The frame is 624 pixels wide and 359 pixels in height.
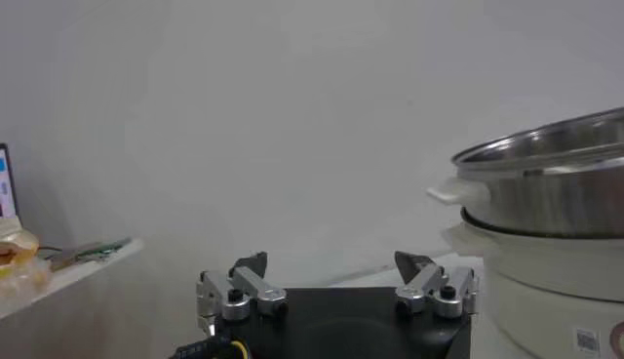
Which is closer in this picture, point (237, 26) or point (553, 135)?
point (553, 135)

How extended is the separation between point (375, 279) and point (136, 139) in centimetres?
58.4

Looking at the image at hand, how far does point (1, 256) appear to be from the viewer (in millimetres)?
368

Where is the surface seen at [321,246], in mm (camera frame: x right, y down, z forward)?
(13, 136, 685)

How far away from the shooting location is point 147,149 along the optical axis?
27.11 inches

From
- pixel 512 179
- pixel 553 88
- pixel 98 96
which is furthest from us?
pixel 98 96

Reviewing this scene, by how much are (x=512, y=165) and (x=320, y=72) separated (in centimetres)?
45.0

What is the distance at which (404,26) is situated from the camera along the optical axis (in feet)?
2.073

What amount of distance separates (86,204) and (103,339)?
0.316 meters

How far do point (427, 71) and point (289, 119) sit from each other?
0.967 feet

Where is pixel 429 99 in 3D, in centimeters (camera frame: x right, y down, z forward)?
(23.1, -16.8, 64.4)

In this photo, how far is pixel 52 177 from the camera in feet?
2.321

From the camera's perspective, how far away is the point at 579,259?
262 millimetres

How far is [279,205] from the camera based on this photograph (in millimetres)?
682

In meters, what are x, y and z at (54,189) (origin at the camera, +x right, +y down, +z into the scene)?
(-0.584, 0.016, 0.710)

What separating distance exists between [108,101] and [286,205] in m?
0.443

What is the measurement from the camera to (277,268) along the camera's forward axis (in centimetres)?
69.4

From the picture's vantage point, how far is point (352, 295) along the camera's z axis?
6.67 inches

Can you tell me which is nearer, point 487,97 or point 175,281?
point 487,97

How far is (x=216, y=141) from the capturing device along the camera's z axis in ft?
2.224

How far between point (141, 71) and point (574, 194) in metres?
0.753

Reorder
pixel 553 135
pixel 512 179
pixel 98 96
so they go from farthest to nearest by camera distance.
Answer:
1. pixel 98 96
2. pixel 553 135
3. pixel 512 179

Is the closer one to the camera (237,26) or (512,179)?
(512,179)
